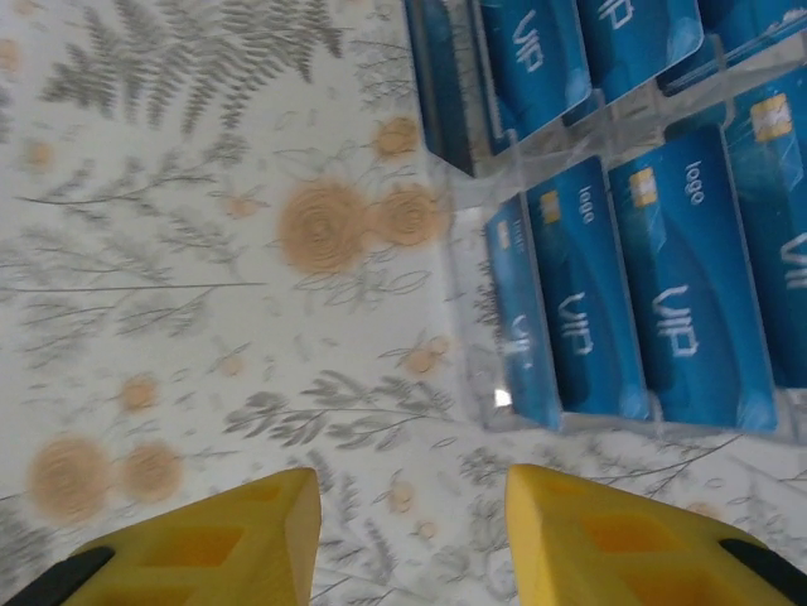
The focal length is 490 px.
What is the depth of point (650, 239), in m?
0.153
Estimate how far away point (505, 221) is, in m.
0.198
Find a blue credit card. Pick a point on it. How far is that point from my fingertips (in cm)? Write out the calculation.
Where the fingertips would meet: at (413, 490), depth: about 9.3 cm
Blue credit card: at (699, 322), depth: about 14.3 cm
Forward = object depth - fingertip depth = 14.3 - 9.3 = 5.0 cm
Right of the fingertips: about 8.5 cm
Down from the fingertips: about -3.0 cm
Total distance = sqrt(forward^2 + right^2 + down^2) = sqrt(5.0^2 + 8.5^2 + (-3.0)^2) = 10.3 cm
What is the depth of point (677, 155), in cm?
14.5
